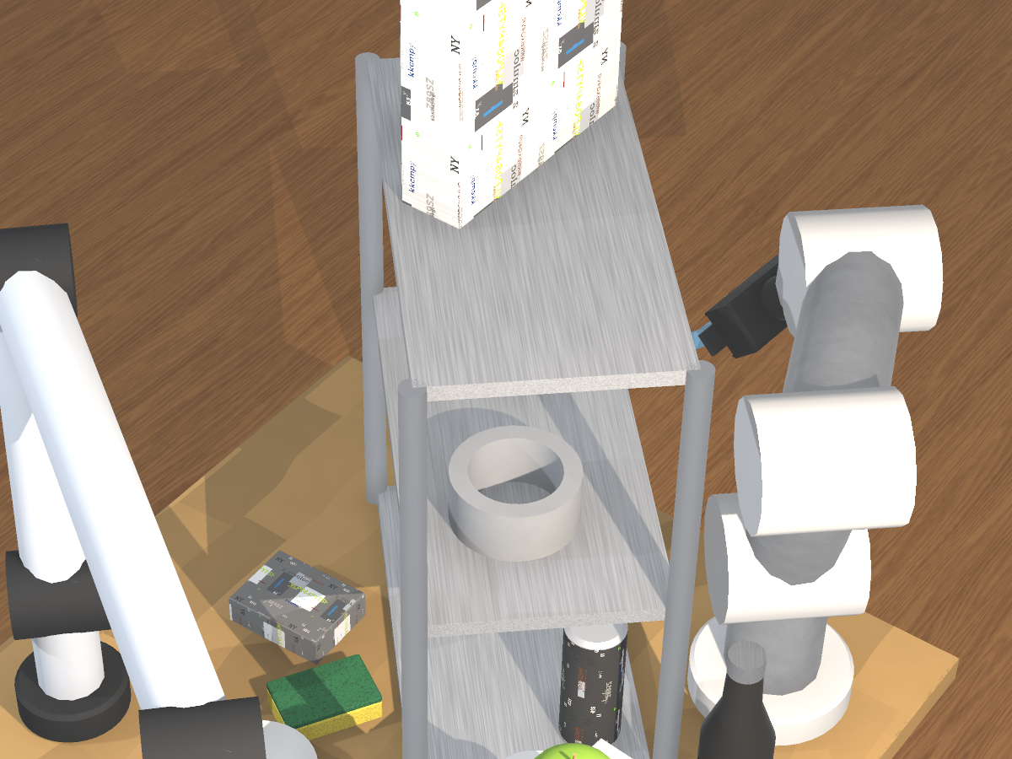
Between the box at <297, 606> and the surface at <341, 609>, how far is it? Tell me briefly.
My estimate is 4 centimetres.

Between the can at <592, 683> and the sponge at <325, 697>, how far is it? Tell me briefly.
My estimate is 24 centimetres.

Between the surface at <786, 474> and the surface at <758, 122>, how far is it? Tell me briefly.
My estimate is 215 centimetres.

Between the surface at <493, 28> and the surface at <901, 559>, how far is it? Tell me briefly.
My estimate is 160 centimetres.

Between the surface at <831, 25> and the surface at <877, 598>, how far is it? Tell me briefly.
My estimate is 133 centimetres.

Give me the range from the camera to the can at <592, 683>. Tell me briefly.
Depth: 207 centimetres.

Please report the distance between the lens and the box at <297, 606>. Tell me briefly.
223 centimetres.

I want to know how far the sponge at <325, 697> is from the camera. Tell me briefly.
About 215 centimetres.

